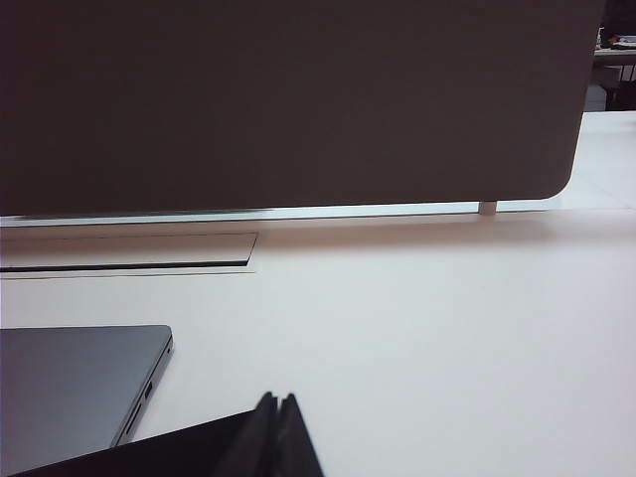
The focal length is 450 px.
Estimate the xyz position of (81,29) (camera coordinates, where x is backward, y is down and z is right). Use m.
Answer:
(-0.518, -0.237, -0.276)

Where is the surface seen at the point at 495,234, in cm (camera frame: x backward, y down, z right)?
(-58.0, -0.4, 22.0)

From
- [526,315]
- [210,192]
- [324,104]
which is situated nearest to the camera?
[526,315]

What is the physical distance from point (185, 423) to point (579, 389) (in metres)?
0.28

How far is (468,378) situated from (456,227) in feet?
0.97

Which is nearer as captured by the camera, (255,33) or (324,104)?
(255,33)

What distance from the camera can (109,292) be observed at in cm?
48.0

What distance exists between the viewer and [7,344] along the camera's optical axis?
0.37 meters

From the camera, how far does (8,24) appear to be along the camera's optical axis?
515 millimetres

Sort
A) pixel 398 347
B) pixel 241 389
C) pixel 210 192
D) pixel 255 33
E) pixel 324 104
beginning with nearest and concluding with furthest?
1. pixel 241 389
2. pixel 398 347
3. pixel 255 33
4. pixel 324 104
5. pixel 210 192

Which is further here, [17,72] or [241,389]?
[17,72]

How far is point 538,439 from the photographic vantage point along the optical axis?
29.0cm

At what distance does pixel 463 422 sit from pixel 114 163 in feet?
1.71

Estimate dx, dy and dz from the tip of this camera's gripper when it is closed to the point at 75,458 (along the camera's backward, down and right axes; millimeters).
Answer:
(-159, 88, -131)

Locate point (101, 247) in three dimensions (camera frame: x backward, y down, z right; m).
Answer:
(-0.585, 0.014, -0.286)

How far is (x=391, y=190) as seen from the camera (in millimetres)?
615

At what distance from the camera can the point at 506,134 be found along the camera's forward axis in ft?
1.89

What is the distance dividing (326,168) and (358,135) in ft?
0.20

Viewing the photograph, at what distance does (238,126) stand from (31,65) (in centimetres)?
25.1

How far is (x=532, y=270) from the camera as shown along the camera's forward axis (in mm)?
489

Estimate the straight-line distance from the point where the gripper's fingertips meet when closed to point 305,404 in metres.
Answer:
0.24

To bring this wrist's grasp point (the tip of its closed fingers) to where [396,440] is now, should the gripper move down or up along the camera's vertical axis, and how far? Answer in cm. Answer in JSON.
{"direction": "down", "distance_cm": 9.5}

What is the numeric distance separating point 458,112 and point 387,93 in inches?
3.67

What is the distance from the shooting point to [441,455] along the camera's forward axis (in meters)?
0.28

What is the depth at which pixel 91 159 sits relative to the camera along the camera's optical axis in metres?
0.60

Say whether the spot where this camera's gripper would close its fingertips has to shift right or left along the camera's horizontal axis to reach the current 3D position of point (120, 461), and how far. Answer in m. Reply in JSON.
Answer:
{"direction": "left", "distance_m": 0.106}
